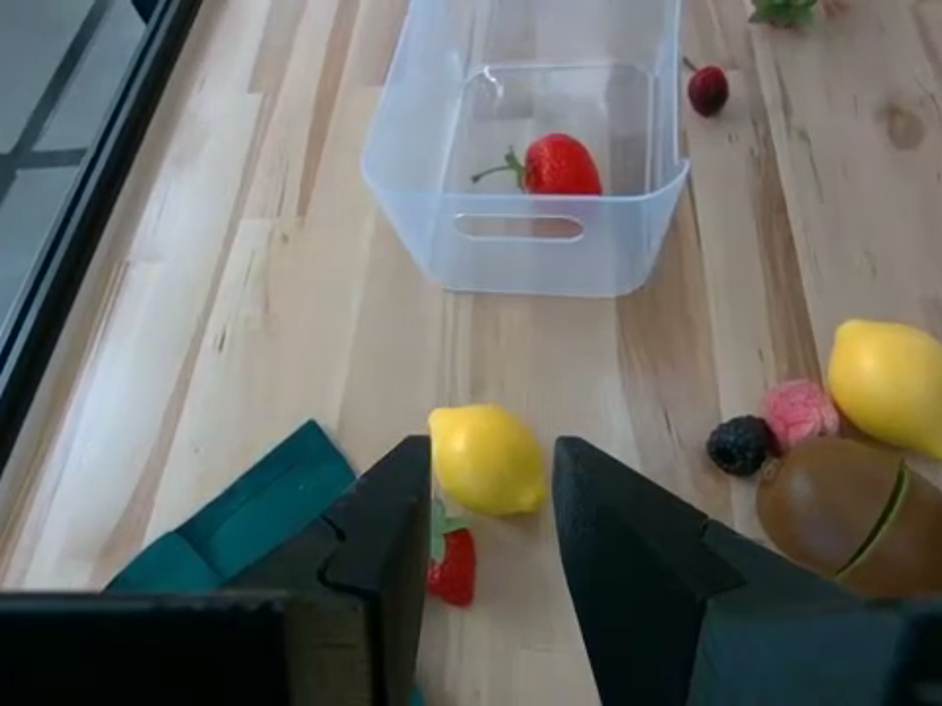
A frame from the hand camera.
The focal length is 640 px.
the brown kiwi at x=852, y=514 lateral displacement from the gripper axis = Right: 12.9 centimetres.
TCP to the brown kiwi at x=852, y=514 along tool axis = 8.9 centimetres.
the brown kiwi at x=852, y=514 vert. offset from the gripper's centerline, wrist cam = Down: 6.9 centimetres.
